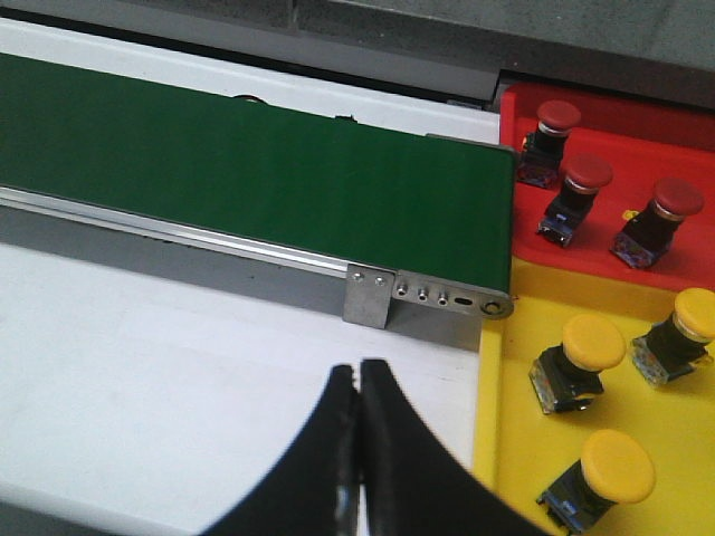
Operator: In the actual world, the surface at (275, 292) is how far from the surface at (28, 432)? Measure in inches. No need to be exact. Leave out the unit.
Robot: 7
Operator: In the actual world, the surface at (642, 343) is how far from the surface at (192, 328)? Measure in inches. No need to be exact. Leave out the unit.
Robot: 13
Operator: In the actual world, the surface at (579, 413) is how far from the surface at (99, 394)? Measure in inches. No need to be exact. Leave out the unit.
Robot: 13
Operator: So how far away from us is the surface at (28, 432) in this picture? Measure in inches. No need to be exact. Leave out the unit.
Robot: 14
Operator: What's the distance from my viewpoint to the surface at (579, 413)? Measure in inches. No need to be exact. Leave out the unit.
Robot: 15
Operator: Could you estimate how far the surface at (192, 328) is from the camera? Measure in inches. No need to be exact. Leave out the unit.
Robot: 16
Operator: Would you say the surface at (99, 394) lies more than 8.1 inches from where the camera is? Answer yes or no.
Robot: Yes.
